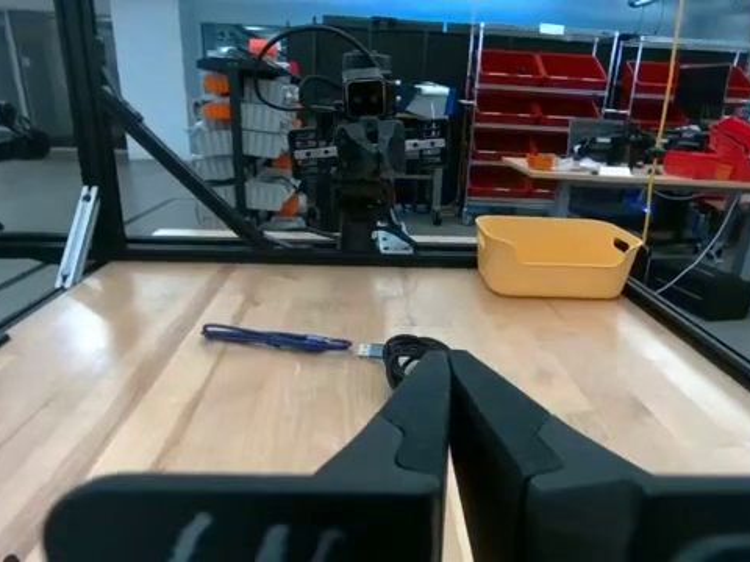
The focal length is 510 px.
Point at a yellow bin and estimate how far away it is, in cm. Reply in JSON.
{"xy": [550, 242], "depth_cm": 73.7}
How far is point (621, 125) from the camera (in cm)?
275.9
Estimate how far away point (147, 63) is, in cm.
452.6
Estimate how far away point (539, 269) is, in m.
0.632
